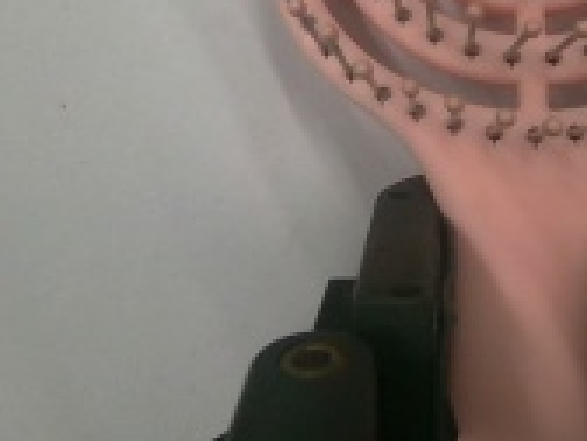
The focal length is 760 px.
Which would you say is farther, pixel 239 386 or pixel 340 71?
pixel 239 386

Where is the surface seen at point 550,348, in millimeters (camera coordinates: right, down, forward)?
(30, 15, 85)

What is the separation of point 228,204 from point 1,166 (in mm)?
34

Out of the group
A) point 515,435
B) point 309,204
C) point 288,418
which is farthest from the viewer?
point 309,204

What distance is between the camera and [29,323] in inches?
4.85

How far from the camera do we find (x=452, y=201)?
89mm

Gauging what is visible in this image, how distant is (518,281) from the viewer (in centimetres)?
8.6

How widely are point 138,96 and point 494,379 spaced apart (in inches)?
2.69

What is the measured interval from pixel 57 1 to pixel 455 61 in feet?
0.214

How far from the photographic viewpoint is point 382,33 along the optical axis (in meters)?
0.092

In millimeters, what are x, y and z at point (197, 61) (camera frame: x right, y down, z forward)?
(-14, -24, 120)

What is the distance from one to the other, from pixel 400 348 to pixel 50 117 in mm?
72

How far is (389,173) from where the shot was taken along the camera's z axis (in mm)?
97

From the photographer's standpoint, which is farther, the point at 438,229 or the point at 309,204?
the point at 309,204

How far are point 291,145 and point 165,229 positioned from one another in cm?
2.2

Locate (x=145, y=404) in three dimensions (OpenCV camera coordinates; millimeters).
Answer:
(-21, 27, 120)

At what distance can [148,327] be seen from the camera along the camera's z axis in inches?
4.71

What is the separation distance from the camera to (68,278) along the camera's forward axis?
12.2cm

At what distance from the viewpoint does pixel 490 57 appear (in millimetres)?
89

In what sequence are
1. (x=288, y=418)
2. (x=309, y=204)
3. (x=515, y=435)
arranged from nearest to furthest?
(x=288, y=418) < (x=515, y=435) < (x=309, y=204)

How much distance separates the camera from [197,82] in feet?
0.392

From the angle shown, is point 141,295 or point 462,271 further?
point 141,295
